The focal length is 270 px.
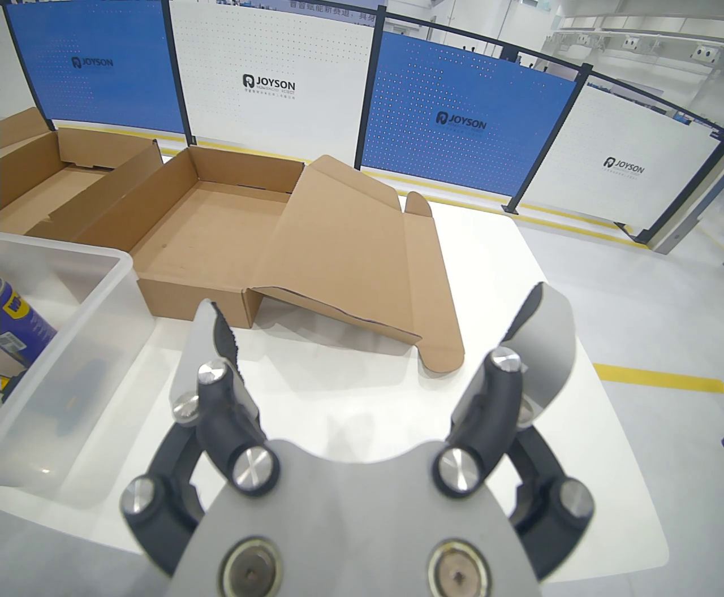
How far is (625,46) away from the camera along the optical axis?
206.7 cm

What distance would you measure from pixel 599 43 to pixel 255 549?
12.563 ft

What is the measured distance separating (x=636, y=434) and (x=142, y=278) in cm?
179.1

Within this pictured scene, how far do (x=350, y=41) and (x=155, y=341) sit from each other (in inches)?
89.64

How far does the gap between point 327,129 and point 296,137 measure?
0.902 feet

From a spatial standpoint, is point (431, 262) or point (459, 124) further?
point (459, 124)

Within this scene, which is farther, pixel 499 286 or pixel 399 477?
pixel 499 286

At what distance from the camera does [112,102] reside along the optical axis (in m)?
2.110

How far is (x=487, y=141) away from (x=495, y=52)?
0.585m

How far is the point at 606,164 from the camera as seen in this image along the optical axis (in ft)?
6.901

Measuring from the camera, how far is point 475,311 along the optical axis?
0.394 metres

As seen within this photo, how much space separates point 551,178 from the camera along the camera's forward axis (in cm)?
225.0

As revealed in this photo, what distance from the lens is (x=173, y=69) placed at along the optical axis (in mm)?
1930

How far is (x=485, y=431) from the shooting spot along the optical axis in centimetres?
6.6

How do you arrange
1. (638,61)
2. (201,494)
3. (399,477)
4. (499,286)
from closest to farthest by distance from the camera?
(399,477) < (201,494) < (499,286) < (638,61)

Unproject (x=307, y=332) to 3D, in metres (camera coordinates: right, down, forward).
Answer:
(-0.064, 0.054, 0.327)

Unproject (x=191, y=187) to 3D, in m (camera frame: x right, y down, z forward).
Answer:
(-0.316, -0.185, 0.489)

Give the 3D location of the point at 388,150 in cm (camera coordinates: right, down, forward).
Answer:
(22.9, -115.0, 225.5)

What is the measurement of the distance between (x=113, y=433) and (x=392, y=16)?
2440mm

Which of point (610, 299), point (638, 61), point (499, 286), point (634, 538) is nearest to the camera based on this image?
point (634, 538)

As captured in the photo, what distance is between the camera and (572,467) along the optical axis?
10.45 inches

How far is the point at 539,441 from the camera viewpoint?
0.252 feet

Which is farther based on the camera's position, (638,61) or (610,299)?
(638,61)
